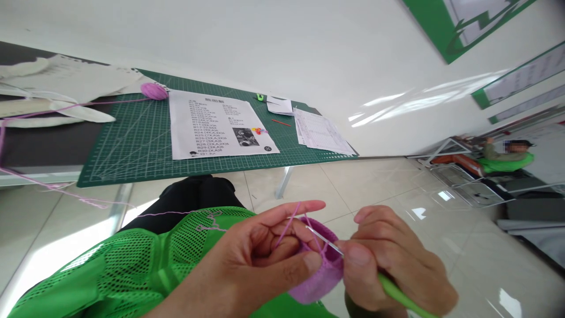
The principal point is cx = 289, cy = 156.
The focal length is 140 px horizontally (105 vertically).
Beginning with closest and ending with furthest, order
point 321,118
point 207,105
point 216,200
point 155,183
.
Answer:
point 207,105, point 216,200, point 321,118, point 155,183

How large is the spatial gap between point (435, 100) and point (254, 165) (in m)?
1.44

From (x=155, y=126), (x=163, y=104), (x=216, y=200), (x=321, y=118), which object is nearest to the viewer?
(x=155, y=126)

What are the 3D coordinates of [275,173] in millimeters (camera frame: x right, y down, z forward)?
(-117, 191, 1193)

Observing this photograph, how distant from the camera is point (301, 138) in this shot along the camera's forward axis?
0.44m

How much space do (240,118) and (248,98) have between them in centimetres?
17.0

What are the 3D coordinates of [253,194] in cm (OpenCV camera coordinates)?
(-25.3, 35.4, 98.9)

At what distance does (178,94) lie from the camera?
1.146 ft

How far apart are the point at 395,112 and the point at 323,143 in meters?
0.91

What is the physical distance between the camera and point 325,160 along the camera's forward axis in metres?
0.41

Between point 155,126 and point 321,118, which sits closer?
point 155,126

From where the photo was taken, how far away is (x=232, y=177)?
1.03 m

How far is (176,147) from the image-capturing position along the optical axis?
9.87 inches

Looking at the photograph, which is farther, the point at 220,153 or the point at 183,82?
the point at 183,82

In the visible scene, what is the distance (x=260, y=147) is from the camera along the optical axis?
1.101 feet

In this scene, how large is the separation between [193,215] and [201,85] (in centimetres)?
48.8

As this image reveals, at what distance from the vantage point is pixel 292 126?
474mm

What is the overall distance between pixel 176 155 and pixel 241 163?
4.26 inches

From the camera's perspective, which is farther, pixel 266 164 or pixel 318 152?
pixel 318 152

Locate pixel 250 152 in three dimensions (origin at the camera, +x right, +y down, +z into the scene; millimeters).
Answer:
(-89, -13, 314)

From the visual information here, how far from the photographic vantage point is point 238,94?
0.48 metres

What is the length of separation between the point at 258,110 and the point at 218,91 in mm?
143

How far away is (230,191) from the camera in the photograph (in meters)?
0.50
